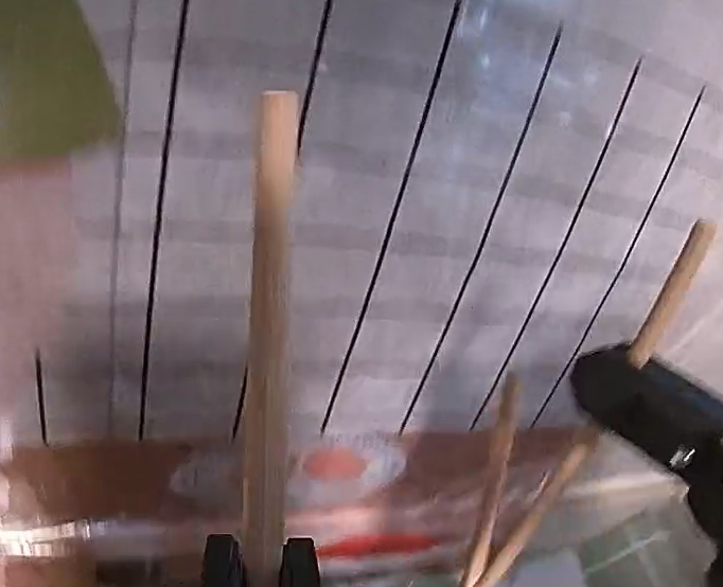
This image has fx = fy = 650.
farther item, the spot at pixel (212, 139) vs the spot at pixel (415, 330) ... the spot at pixel (415, 330)
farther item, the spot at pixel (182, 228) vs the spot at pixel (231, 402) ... the spot at pixel (231, 402)
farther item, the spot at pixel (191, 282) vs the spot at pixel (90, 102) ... the spot at pixel (191, 282)
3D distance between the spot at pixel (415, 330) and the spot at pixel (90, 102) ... 6.1 inches
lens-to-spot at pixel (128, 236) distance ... 7.9 inches
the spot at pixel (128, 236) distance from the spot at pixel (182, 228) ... 0.7 inches
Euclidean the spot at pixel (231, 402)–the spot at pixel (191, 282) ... 2.5 inches
